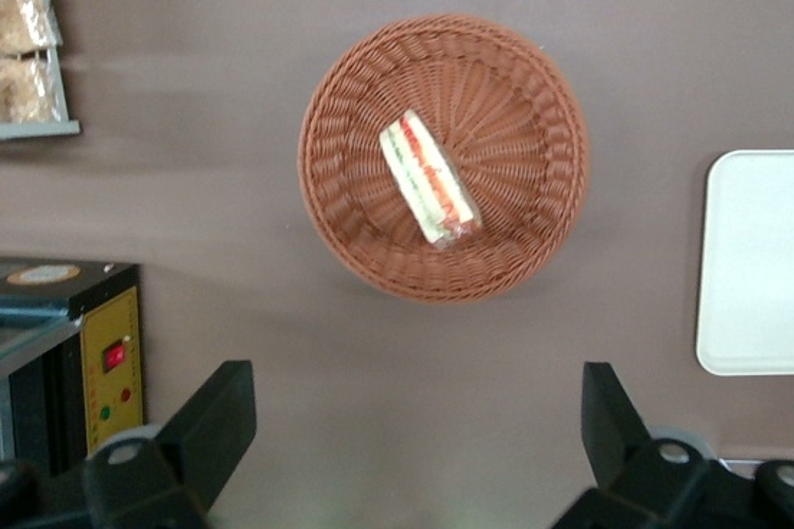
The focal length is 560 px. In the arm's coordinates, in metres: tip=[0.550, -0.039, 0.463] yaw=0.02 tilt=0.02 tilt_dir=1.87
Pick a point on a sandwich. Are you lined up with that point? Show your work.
Sandwich: at (427, 180)
Going straight down, the gripper lands at: (451, 193)
Offset right in the picture ~ -0.023 m
Offset up in the picture ~ 0.010 m
Picture right, in the arm's axes = (cos(yaw), sin(yaw)) = (cos(0.02), sin(0.02)) = (1.000, 0.020)
Picture up, in the arm's axes = (-sin(yaw), cos(yaw)) = (-0.020, 1.000)
Move = offset right * picture right + offset up * picture up = -0.023 * (1.000, 0.020) + 0.010 * (-0.020, 1.000) = (-0.023, 0.010) m
New position = tip + move = (0.550, -0.039) + (-0.023, 0.010) = (0.527, -0.029) m
Length of the move = sqrt((-0.023)**2 + 0.010**2) = 0.025 m
Lined up (within 0.02 m)? 0.025 >= 0.02, so no
